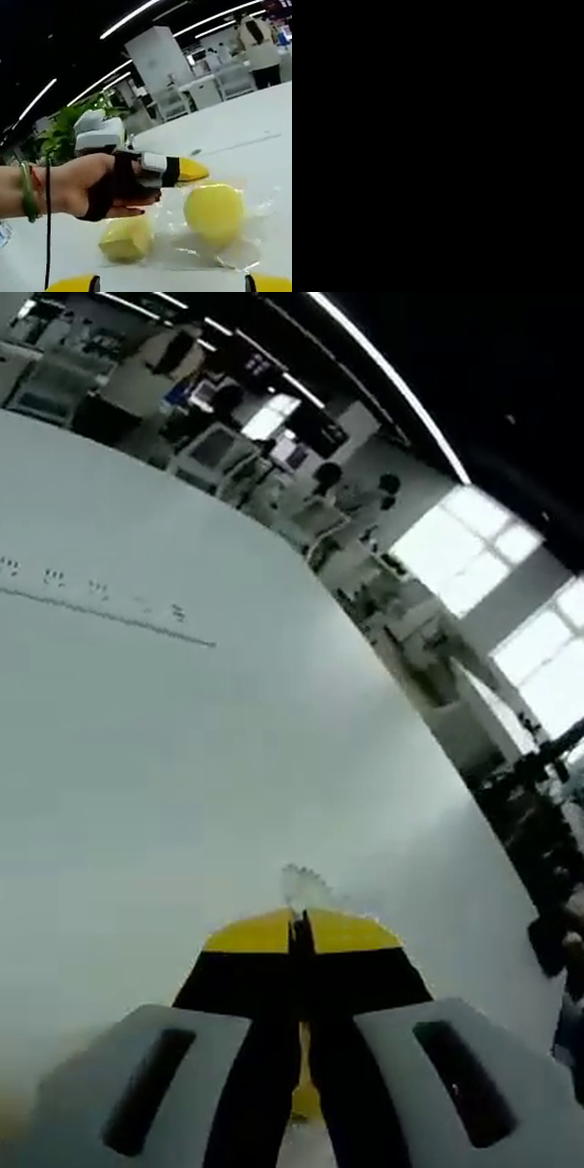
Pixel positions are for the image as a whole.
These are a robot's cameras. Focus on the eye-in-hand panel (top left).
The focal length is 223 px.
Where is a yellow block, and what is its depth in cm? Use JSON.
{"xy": [214, 213], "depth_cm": 28.7}
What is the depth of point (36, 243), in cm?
63.3
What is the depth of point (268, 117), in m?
0.619
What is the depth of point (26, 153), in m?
5.128
